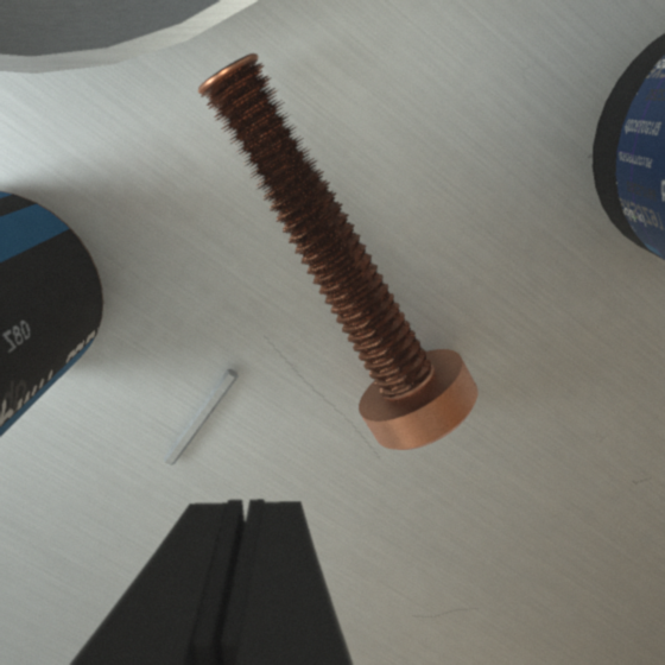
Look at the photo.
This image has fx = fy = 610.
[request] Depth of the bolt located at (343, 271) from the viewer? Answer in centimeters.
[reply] Around 14.3 centimeters.
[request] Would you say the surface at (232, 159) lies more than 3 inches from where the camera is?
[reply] Yes.
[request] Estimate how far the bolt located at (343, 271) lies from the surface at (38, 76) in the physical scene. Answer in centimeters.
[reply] Approximately 8.9 centimeters.
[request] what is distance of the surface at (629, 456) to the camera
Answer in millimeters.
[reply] Roughly 184 millimeters from the viewpoint.
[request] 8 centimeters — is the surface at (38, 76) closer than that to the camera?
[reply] No.
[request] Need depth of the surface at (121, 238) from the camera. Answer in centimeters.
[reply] Roughly 16.4 centimeters.
